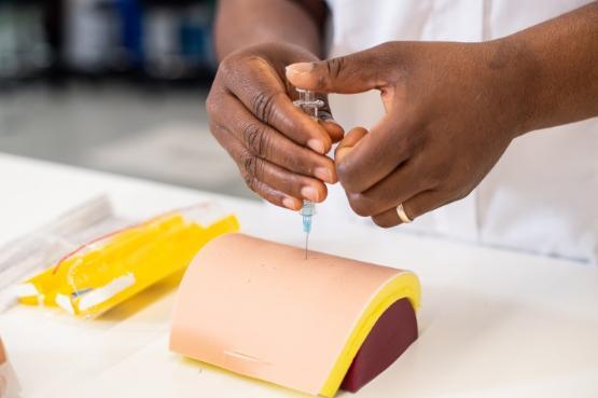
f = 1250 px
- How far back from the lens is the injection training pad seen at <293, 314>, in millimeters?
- 751 millimeters
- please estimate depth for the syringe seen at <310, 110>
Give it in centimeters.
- 77.8 centimeters
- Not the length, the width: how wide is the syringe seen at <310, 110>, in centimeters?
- 1.7 centimeters
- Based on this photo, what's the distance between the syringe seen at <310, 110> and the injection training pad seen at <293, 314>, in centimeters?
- 12.7 centimeters
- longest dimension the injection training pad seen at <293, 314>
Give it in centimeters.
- 14.7 centimeters
